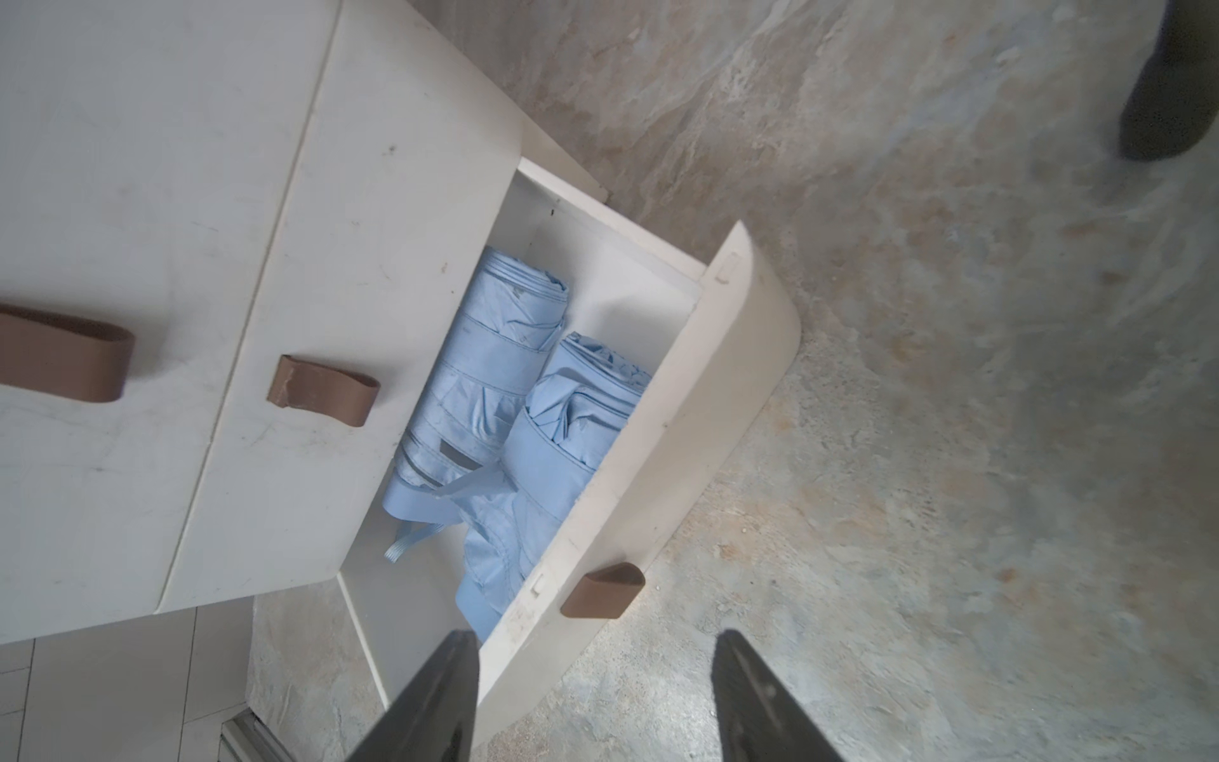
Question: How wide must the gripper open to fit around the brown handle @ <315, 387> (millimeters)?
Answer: 20 mm

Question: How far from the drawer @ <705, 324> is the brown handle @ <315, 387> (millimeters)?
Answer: 158 mm

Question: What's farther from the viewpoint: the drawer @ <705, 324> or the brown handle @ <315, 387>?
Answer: The brown handle

